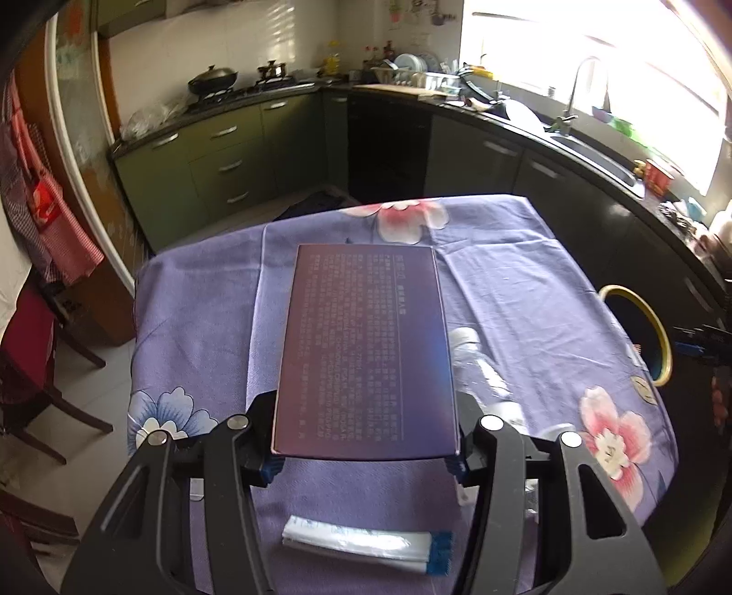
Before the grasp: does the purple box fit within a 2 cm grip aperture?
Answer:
no
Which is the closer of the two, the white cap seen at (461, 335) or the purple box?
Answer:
purple box
